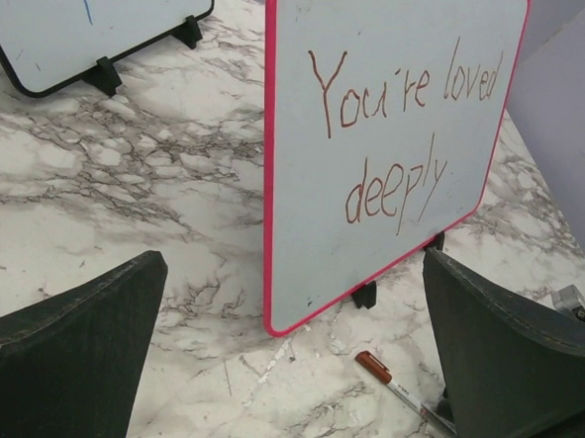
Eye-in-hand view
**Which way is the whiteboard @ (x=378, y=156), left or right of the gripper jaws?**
Going by the photo, right.

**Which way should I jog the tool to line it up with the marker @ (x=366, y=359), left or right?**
For the marker @ (x=366, y=359), it's right.

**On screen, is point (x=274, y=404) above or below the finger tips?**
Point (x=274, y=404) appears below the finger tips in the picture.

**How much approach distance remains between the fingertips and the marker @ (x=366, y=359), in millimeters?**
79 mm in the pointing direction.

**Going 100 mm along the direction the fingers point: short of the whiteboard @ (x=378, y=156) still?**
Yes.

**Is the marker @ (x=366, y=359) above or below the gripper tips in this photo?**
The marker @ (x=366, y=359) appears below the gripper tips in the photo.

